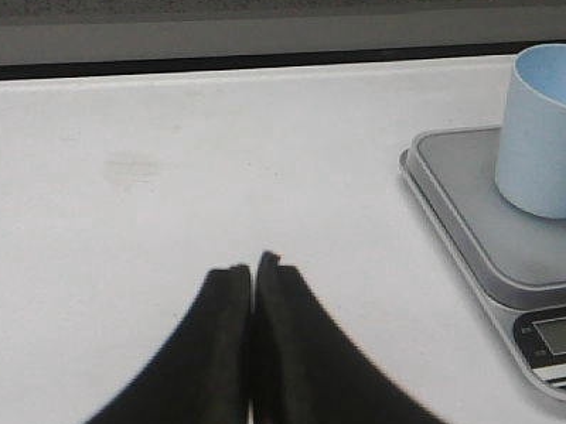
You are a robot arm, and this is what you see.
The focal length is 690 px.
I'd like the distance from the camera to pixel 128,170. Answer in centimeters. 49 cm
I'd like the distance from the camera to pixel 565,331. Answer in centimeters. 38 cm
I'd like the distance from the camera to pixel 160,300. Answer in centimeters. 40 cm
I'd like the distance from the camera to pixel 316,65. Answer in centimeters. 63 cm
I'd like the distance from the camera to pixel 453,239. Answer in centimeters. 43 cm
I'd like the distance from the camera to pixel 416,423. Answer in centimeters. 7 cm
